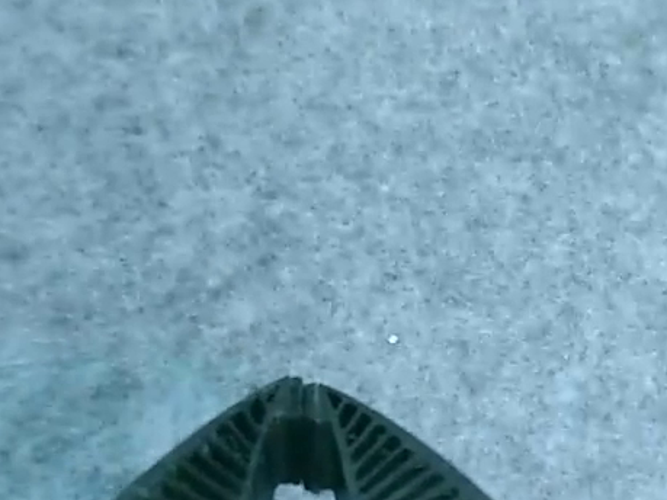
Prompt: Seen from the camera, which is farther off, the surface at (269, 178) or the surface at (648, 64)?
Response: Checking the surface at (269, 178) against the surface at (648, 64), the farther from the camera turns out to be the surface at (648, 64).

Prompt: How far is the surface at (316, 119) from where the picture was taken?
Response: The distance from the camera to the surface at (316, 119) is 0.154 meters.

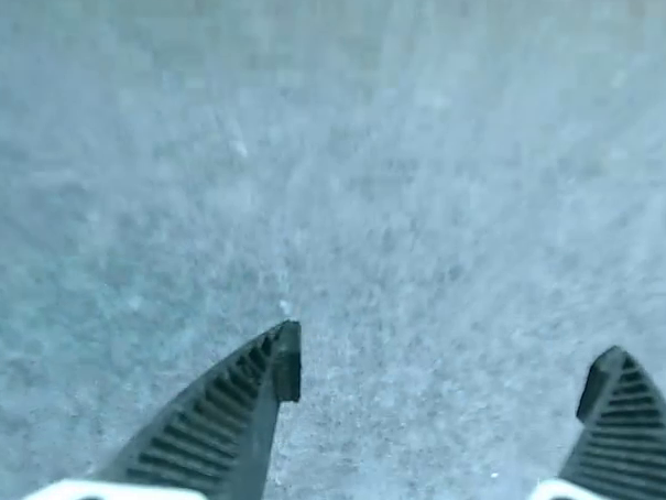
Prompt: Seen from the camera, which is farther off, the surface at (644, 427) or the surface at (208, 156)?
Response: Checking the surface at (644, 427) against the surface at (208, 156), the farther from the camera turns out to be the surface at (208, 156).

Prompt: How far is the surface at (557, 61) from where the picture was taken?
Response: The distance from the camera to the surface at (557, 61) is 0.224 meters.

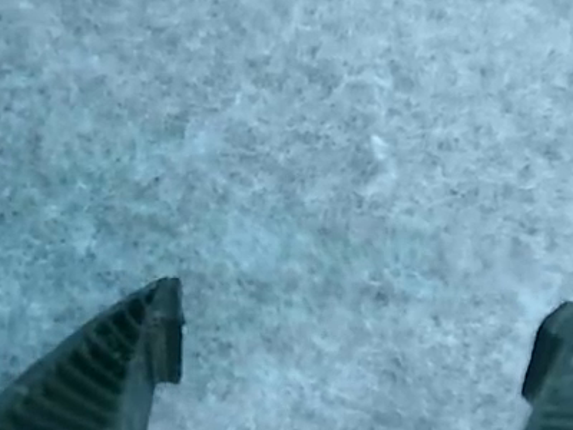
Prompt: How far is the surface at (227, 23) from where the picture was taken?
Response: The distance from the camera to the surface at (227, 23) is 0.132 meters.

